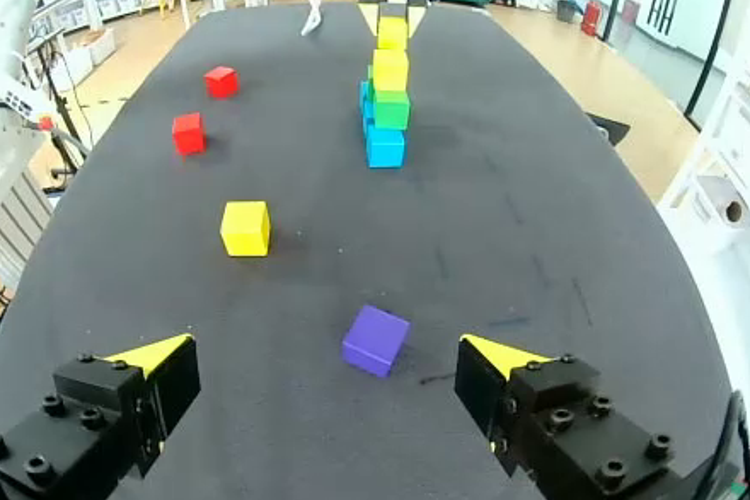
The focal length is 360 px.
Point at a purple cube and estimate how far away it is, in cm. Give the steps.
Position in the image: (377, 340)
Endpoints: (350, 328), (399, 353)
Size in pixels = √((399 - 350)² + (353 - 328)²) = 55 px
Actual size ≈ 3.1 cm
Depth = focal length · actual size / size in pixels = 360 · 3.1 / 55 = 20.3 cm
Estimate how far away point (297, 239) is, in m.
0.280
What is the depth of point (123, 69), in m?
2.249
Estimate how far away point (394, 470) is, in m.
0.165
